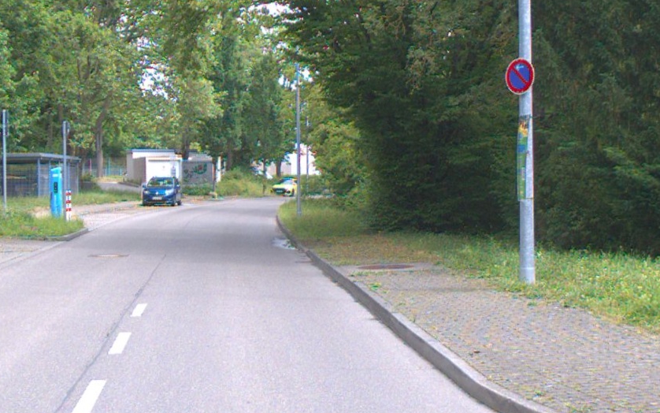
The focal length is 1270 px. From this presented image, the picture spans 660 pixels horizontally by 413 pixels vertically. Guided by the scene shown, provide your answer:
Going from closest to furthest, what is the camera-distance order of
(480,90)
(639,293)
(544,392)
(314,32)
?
(544,392) → (639,293) → (480,90) → (314,32)

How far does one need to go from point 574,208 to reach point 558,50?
446 centimetres

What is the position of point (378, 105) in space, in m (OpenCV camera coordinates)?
(1.14, -2.26, 29.94)

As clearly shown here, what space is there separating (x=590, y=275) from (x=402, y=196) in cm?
1541

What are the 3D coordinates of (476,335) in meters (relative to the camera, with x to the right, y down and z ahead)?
(1.33, 1.12, 11.72)

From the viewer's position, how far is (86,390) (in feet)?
30.4

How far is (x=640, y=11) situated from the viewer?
18884 millimetres

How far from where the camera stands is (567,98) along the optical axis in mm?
19491

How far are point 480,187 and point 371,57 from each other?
4.16 metres

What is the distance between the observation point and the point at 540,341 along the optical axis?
1129 cm

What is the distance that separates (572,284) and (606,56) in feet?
15.6

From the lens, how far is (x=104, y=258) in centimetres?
2441

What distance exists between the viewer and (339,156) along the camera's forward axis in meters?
49.2

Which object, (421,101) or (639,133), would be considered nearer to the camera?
(639,133)

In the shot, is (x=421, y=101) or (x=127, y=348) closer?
(x=127, y=348)

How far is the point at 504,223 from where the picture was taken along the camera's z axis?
32404mm

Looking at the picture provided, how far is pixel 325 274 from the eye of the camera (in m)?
21.0

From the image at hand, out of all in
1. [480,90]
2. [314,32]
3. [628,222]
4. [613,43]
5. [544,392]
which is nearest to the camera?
[544,392]

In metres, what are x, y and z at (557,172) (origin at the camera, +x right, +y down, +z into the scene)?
(4.15, -0.60, 23.59)

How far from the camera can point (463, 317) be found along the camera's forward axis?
13.1 m

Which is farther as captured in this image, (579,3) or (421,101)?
(421,101)

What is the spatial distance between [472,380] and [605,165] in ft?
35.1

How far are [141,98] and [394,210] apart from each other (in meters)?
46.5
